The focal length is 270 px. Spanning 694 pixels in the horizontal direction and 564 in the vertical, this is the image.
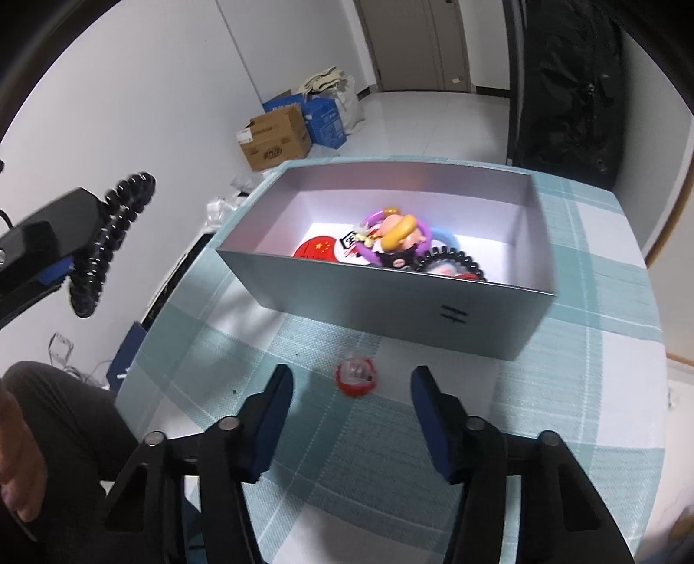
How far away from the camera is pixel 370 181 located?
180mm

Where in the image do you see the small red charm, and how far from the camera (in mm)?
[356,375], 136 mm

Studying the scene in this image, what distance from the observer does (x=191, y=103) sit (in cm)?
69.6

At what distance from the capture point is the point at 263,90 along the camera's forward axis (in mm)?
980

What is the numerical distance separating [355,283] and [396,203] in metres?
0.097

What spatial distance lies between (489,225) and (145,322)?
3.593 ft

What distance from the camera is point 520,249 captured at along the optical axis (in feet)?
0.485

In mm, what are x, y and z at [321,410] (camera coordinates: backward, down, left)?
(-141, 61, 18)

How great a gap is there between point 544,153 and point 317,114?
1066 millimetres

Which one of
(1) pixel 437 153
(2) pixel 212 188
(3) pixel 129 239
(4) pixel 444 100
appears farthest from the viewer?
(4) pixel 444 100

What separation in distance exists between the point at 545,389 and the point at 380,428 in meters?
0.094

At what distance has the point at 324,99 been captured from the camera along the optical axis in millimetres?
1068

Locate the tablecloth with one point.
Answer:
(586, 347)

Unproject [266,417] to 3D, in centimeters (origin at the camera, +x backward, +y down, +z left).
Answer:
(-8.0, 3.9, 2.9)

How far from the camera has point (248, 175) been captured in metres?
1.028

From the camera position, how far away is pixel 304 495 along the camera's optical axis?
0.113 meters

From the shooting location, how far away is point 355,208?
0.676 ft

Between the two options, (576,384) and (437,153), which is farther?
(437,153)

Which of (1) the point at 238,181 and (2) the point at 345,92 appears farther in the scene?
(2) the point at 345,92
